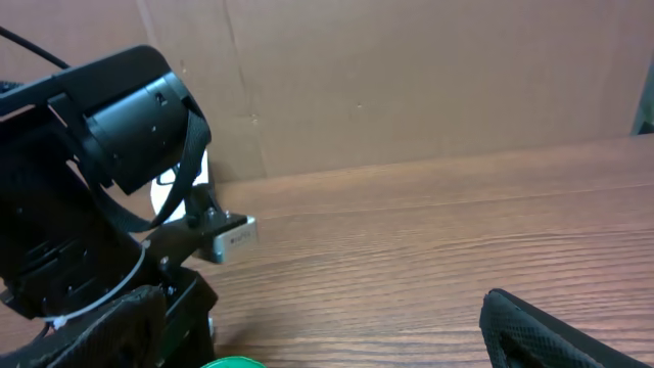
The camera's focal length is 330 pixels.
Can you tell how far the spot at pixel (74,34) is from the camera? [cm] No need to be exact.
The distance from the camera to the spot at pixel (74,34) is 56 centimeters.

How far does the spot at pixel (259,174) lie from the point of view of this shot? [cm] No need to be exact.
From the lens, the spot at pixel (259,174) is about 66 centimeters away.

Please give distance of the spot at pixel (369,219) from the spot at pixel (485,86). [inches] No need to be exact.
The direct distance between the spot at pixel (369,219) and the spot at pixel (485,86) works out to 12 inches.

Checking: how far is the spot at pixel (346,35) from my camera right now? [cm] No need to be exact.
Along the camera's viewing axis, the spot at pixel (346,35) is 53 centimeters out.

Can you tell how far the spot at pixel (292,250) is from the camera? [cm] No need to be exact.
Along the camera's viewing axis, the spot at pixel (292,250) is 43 centimeters out.

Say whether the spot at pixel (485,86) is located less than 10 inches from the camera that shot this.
no

